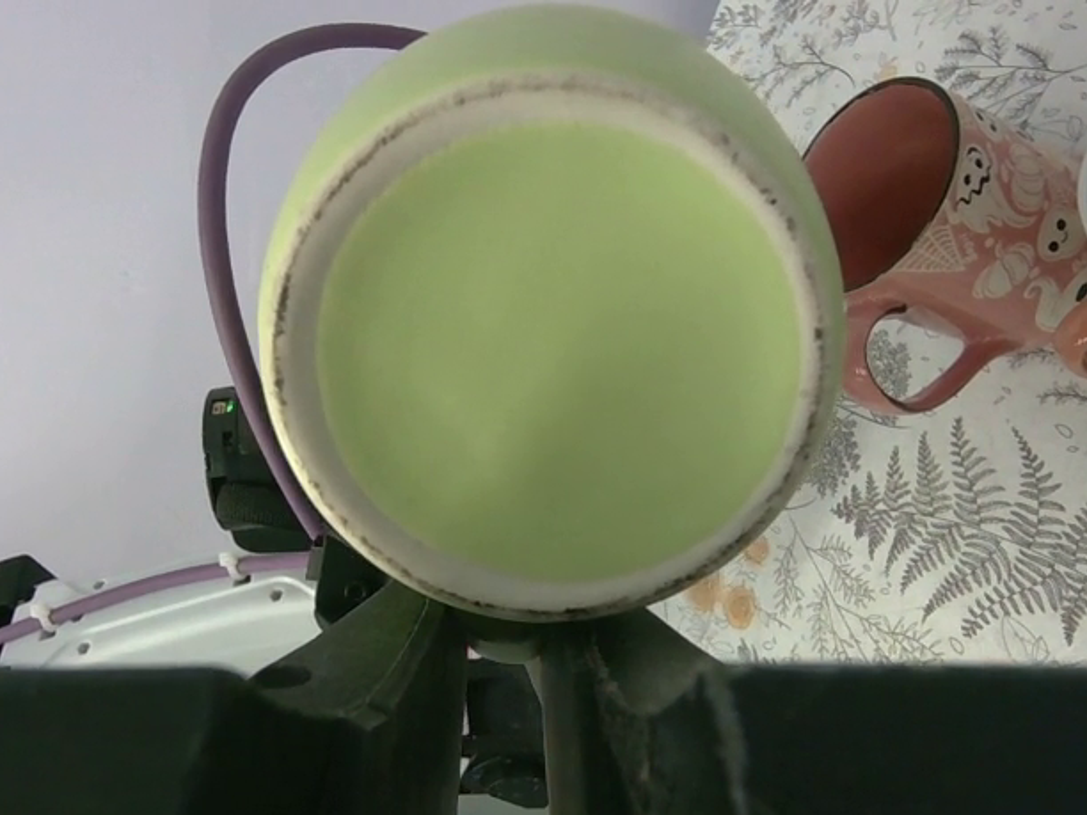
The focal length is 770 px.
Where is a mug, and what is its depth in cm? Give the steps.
Pixel: (549, 283)
Edge pixels: (260, 341), (838, 283)
Size in the image = √((838 - 260)² + (341 - 283)²) = 581 px
Physical size ≈ 5.8 cm
Depth = focal length · physical size / size in the image = 770 · 5.8 / 581 = 7.7 cm
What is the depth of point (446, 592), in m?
0.088
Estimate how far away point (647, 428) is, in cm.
7.9
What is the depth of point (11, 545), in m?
0.677
